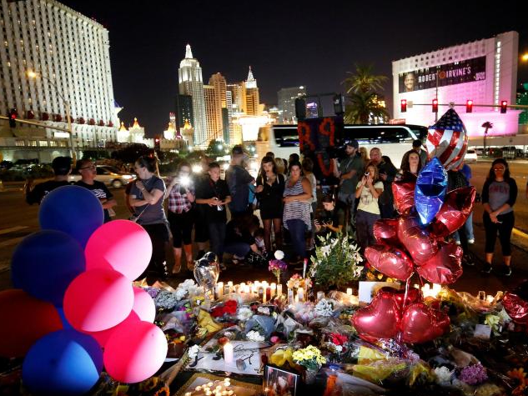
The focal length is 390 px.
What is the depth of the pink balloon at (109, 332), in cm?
274.6
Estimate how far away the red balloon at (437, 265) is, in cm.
286.3
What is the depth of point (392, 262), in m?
3.010
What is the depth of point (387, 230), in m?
3.078
